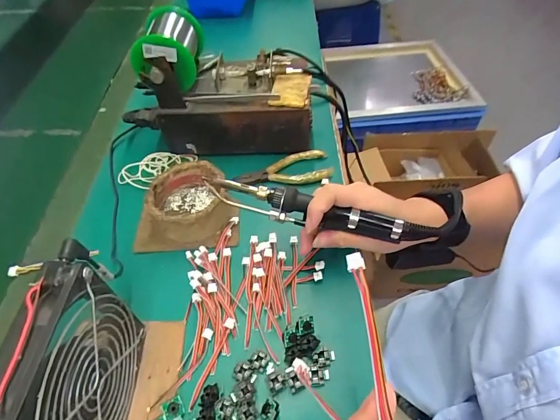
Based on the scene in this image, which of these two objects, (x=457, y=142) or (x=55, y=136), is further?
(x=457, y=142)

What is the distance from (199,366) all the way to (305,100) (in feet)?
0.96

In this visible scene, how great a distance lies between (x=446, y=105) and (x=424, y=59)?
0.38 m

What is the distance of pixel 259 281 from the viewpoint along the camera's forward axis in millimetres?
331

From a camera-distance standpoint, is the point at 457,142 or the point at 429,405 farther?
the point at 457,142

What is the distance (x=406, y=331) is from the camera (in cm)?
45.2

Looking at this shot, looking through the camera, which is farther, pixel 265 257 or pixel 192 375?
pixel 265 257

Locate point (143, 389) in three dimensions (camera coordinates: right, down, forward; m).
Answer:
(-0.109, 0.144, 0.282)

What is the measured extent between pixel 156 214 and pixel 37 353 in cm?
17.4

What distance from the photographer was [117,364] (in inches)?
10.06

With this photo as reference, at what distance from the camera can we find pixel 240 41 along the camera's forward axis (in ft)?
2.83

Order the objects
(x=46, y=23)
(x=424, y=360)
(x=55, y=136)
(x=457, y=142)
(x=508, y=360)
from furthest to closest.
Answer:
(x=457, y=142) → (x=46, y=23) → (x=55, y=136) → (x=424, y=360) → (x=508, y=360)

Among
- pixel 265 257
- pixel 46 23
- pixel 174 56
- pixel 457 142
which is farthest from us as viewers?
pixel 457 142

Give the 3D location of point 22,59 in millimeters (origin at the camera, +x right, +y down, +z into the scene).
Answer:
(-652, -382, 892)

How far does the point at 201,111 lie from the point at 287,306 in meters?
0.24

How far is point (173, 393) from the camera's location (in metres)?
0.28

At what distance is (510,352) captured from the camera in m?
0.26

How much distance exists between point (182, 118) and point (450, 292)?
419mm

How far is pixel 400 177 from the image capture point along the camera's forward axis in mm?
1073

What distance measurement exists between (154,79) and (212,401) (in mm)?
316

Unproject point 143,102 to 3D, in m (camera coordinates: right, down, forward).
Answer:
(-0.189, -0.148, 0.488)

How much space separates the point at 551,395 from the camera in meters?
0.22

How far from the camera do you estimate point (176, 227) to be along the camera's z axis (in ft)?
1.14
